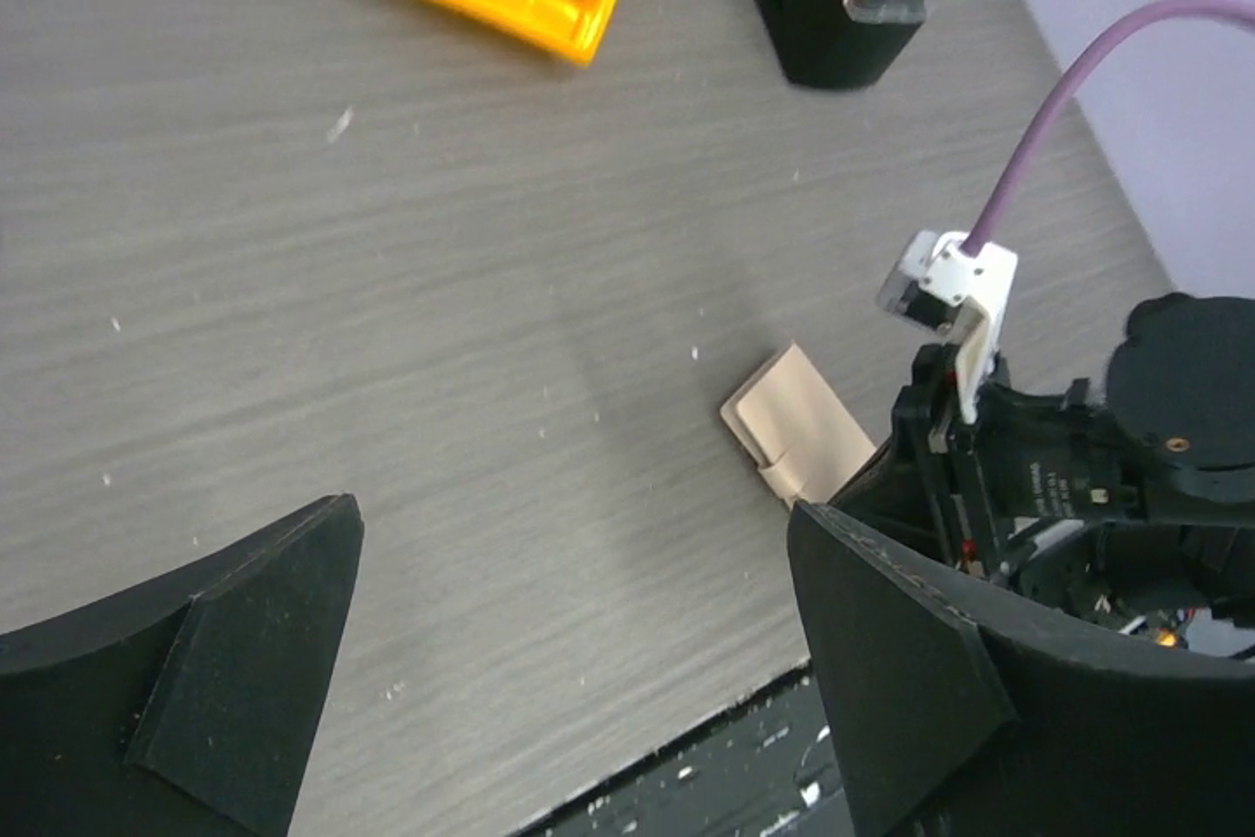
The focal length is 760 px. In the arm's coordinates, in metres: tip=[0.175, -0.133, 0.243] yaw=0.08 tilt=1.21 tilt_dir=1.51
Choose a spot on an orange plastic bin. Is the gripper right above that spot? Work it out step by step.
Orange plastic bin: pixel (567, 35)
Spot straight below the gripper: (396, 601)
Error right in the image ≈ 0.066 m
Error up in the image ≈ 0.323 m
Image right, in the arm's axes = (cos(yaw), sin(yaw)) = (cos(0.08), sin(0.08)) = (0.997, 0.080)
Image up, in the arm's axes = (-sin(yaw), cos(yaw)) = (-0.080, 0.997)
Move = error right × image right + error up × image up = 0.066 × (0.997, 0.080) + 0.323 × (-0.080, 0.997) = (0.040, 0.327) m
Target = tip + move = (0.175, -0.133) + (0.040, 0.327) = (0.215, 0.194) m
Length of the move = √(0.040² + 0.327²) = 0.329 m
Lined up (within 0.02 m)? 0.329 ≥ 0.02, so no
